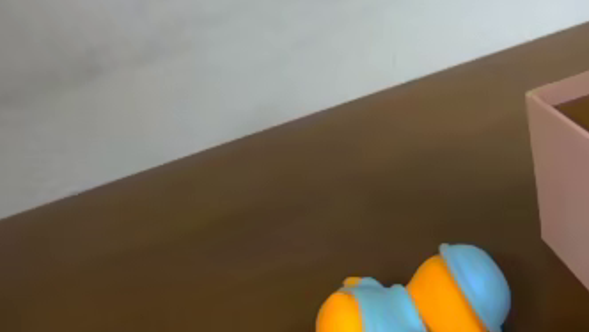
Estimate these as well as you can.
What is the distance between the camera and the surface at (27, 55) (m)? Close to 0.576 m.
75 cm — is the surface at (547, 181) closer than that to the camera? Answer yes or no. Yes
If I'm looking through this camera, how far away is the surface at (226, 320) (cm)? 37.8 cm or so.
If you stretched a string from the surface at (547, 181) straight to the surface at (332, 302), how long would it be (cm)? Roughly 13.5 cm.
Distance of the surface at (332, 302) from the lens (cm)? It's 29.4 cm away.
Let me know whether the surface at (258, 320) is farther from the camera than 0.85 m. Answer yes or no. No
